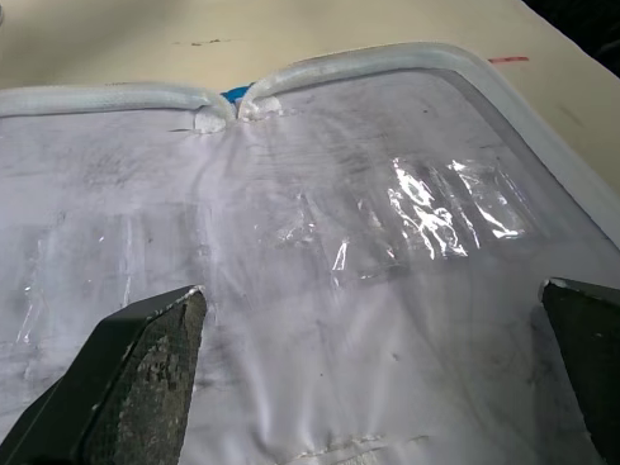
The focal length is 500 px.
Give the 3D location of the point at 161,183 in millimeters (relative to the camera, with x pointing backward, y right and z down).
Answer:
(-138, -40, -14)

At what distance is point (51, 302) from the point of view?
109 mm

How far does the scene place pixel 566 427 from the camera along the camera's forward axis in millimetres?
86

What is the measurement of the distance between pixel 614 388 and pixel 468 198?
0.062 meters

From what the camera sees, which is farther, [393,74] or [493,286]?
[393,74]

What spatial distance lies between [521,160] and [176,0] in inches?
7.89

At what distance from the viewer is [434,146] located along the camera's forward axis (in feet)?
0.474

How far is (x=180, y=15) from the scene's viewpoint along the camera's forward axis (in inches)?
9.63

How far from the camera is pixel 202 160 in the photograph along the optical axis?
146 millimetres

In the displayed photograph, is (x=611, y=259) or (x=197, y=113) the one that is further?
(x=197, y=113)

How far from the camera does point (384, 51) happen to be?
17.7cm

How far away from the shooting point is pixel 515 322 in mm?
102

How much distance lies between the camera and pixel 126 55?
0.213 meters

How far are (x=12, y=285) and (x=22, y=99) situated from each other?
82 mm

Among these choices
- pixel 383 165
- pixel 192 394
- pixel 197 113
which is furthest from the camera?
pixel 197 113

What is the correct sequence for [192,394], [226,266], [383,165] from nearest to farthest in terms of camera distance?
1. [192,394]
2. [226,266]
3. [383,165]

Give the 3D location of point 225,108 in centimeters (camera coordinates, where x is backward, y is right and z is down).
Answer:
(-16.7, -2.8, -4.1)

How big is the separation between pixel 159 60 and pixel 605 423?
0.200 meters

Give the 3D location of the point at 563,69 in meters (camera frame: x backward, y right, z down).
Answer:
(-0.197, 0.101, -0.065)

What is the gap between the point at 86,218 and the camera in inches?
5.03

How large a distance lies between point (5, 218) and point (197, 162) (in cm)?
5.1

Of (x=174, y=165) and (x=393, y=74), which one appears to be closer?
(x=174, y=165)

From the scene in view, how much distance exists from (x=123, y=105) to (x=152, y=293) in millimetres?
84
